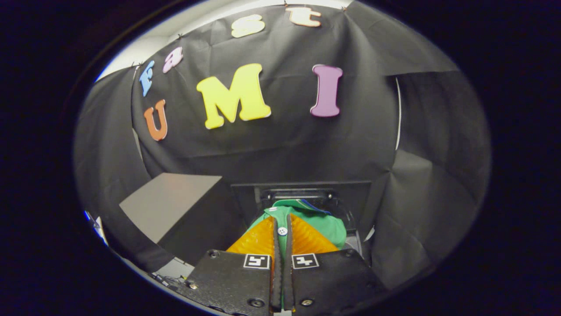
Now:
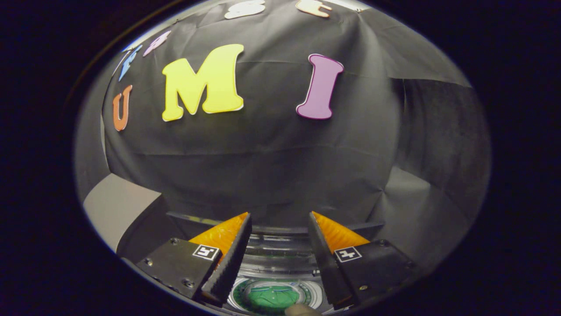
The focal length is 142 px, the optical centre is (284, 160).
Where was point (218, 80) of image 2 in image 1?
[248, 94]
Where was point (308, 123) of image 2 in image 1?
[321, 120]
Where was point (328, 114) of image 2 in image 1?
[337, 111]
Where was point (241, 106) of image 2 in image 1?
[269, 113]
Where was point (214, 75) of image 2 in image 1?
[244, 90]
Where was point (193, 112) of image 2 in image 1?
[232, 120]
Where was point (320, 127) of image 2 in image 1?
[331, 122]
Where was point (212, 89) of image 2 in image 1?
[245, 101]
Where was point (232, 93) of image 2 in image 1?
[261, 103]
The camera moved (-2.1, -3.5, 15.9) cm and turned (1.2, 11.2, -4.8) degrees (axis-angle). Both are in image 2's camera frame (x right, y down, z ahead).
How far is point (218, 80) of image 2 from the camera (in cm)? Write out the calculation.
Match in image 1: (248, 94)
Lens distortion: too large to triangulate
Estimated depth ≈ 35.9 cm
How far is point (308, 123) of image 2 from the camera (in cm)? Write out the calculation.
Match in image 1: (321, 120)
Lens distortion: too large to triangulate
Estimated depth ≈ 49.8 cm
